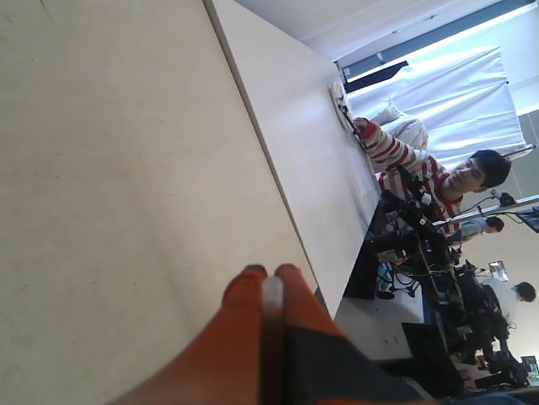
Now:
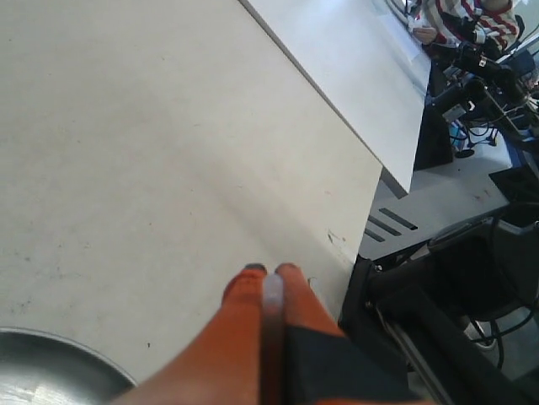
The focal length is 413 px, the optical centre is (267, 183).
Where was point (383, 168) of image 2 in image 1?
[318, 288]
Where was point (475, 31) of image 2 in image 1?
[422, 191]
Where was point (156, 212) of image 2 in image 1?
[103, 271]
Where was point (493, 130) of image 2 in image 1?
[415, 282]
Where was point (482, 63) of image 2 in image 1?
[422, 222]
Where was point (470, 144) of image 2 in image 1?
[392, 288]
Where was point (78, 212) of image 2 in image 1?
[30, 248]
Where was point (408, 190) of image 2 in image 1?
[333, 314]
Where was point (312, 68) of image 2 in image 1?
[283, 175]
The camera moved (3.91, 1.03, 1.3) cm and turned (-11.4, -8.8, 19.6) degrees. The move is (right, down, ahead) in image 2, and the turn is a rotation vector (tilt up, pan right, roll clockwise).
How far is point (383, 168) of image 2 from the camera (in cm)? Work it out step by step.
Same point in image 1: (318, 288)
Lens distortion: small
Corrected for the turn = (318, 288) rotated by (11.4, 8.8, -19.6) degrees = (400, 173)
Parallax in x = 400 − 383 = 17 px
Pixels from centre = 400 − 267 = 133 px
Depth = (focal length × move right − pixels from centre × move ahead) / parallax = (413 × 3.91 − 133 × 1.3) / 17 = (1614.83 − 172.9) / 17 = 1441.93 / 17 = 84.8 cm
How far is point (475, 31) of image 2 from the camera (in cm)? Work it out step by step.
Same point in image 1: (422, 191)
Lens distortion: small
Corrected for the turn = (422, 191) rotated by (11.4, 8.8, -19.6) degrees = (483, 37)
Parallax in x = 483 − 475 = 8 px, too small to triangulate
Depth ≈ 153.3 cm
